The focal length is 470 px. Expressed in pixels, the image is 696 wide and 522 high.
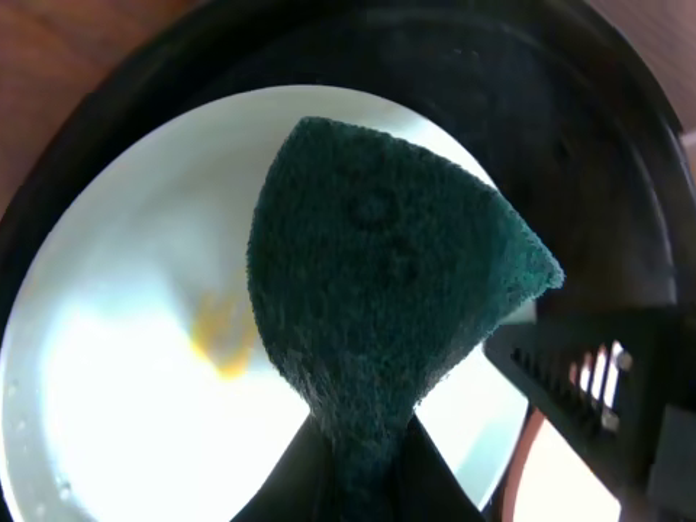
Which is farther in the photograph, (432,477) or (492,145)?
(492,145)

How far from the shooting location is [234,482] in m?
0.168

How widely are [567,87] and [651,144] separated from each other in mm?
67

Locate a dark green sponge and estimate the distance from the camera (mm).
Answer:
(380, 290), 76 mm

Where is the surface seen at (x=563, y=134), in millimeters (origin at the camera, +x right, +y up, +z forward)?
(106, 62, 227)

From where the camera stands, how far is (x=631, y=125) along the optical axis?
0.244 m

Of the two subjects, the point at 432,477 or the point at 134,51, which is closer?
the point at 432,477

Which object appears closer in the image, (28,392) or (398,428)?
(398,428)

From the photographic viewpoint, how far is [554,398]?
17.4cm

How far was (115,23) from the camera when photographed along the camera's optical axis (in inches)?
5.57

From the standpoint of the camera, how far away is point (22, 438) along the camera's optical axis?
0.134m

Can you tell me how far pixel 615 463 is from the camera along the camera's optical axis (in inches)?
5.75

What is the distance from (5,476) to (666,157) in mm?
318

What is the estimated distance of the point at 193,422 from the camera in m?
0.161

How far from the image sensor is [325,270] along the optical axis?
7.8cm

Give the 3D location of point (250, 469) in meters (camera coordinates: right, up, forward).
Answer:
(-0.035, -0.075, 0.171)

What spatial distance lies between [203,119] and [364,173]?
82 mm

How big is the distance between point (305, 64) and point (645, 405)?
0.157 metres
